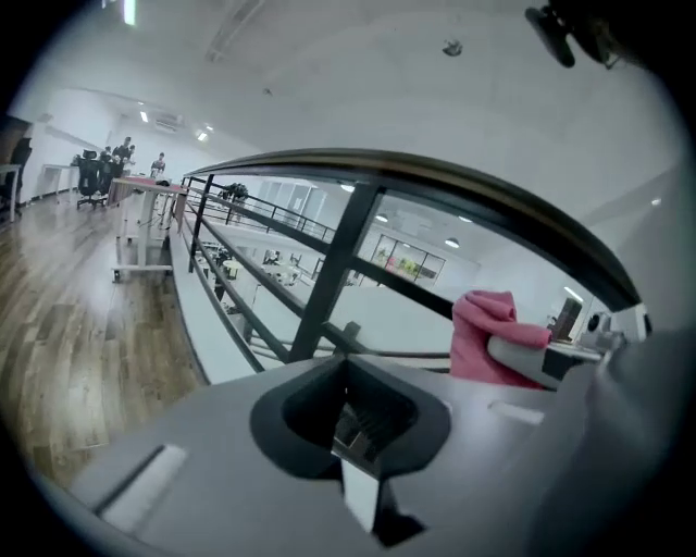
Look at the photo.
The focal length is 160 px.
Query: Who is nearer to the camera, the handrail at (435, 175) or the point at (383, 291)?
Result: handrail at (435, 175)
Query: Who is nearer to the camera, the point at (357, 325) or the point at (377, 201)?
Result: point at (377, 201)
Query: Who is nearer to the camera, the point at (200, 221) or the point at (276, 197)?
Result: point at (200, 221)
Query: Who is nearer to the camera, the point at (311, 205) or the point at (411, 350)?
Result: point at (411, 350)
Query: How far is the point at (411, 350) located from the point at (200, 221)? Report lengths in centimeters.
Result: 217
